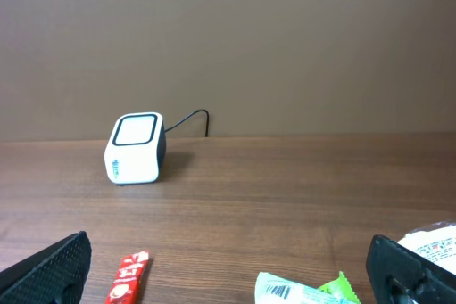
Find the gripper displacement, left-right and up-down in the camera view, that aligns it with the pale green packet at (277,291). Report lengths in mm. No need to be exact. Answer in a sentence. Answer: I'd say 39 millimeters right and 134 millimeters down.
What advance is still needed to bring the fingertips level with the pale green packet at (277,291) (mm)? No need to be exact. Tell me briefly. Answer: Estimated 90 millimeters.
